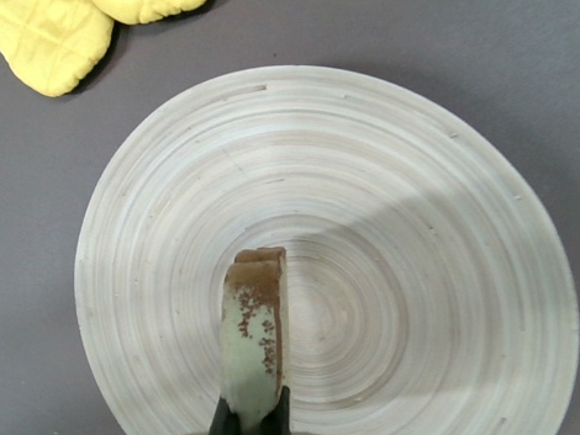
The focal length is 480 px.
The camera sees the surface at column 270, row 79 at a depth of 25.6 centimeters.
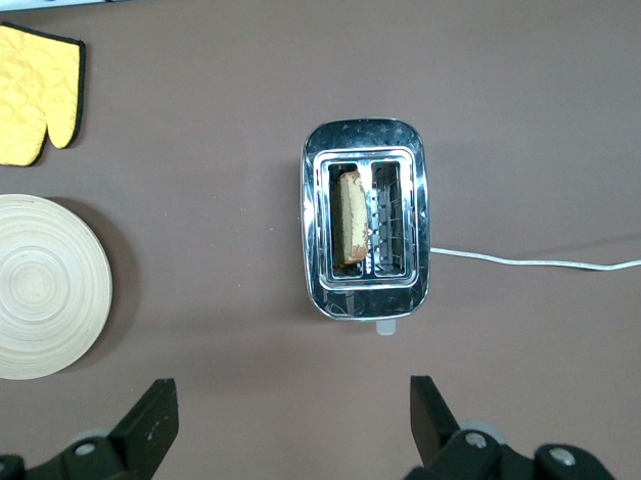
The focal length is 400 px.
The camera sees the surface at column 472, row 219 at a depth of 65.5 centimeters.
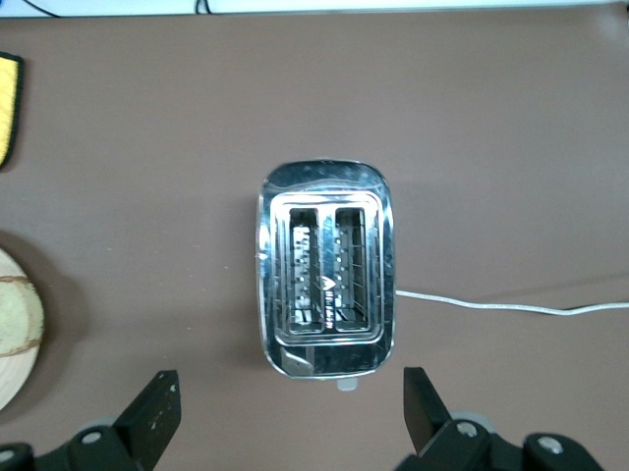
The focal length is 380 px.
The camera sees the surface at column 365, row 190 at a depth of 42.8 centimeters.
